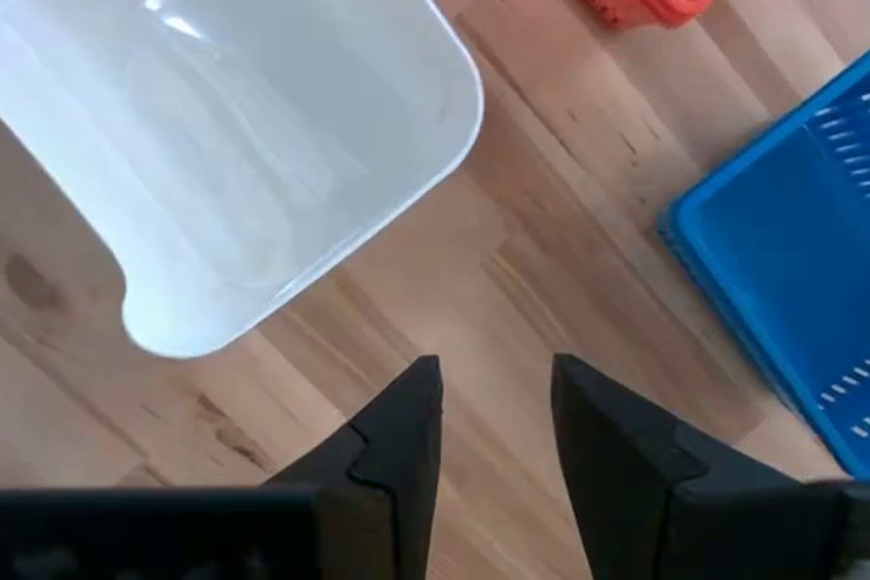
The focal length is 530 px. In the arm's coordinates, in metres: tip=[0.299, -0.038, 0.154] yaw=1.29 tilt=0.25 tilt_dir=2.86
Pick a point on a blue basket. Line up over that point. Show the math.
Blue basket: at (813, 235)
Going straight down, the gripper lands at: (470, 289)
Gap right in the image ≈ 0.178 m
Gap up in the image ≈ 0.028 m
Image right, in the arm's axes = (cos(yaw), sin(yaw)) = (cos(1.29), sin(1.29)) = (0.277, 0.961)
Image up, in the arm's axes = (-sin(yaw), cos(yaw)) = (-0.961, 0.277)
Move = gap right * image right + gap up * image up = 0.178 * (0.277, 0.961) + 0.028 * (-0.961, 0.277) = (0.022, 0.179) m
Target = tip + move = (0.299, -0.038) + (0.022, 0.179) = (0.321, 0.141) m
Length of the move = sqrt(0.022^2 + 0.179^2) = 0.180 m
Lined up before the move (within 0.02 m)? 0.180 >= 0.02, so no
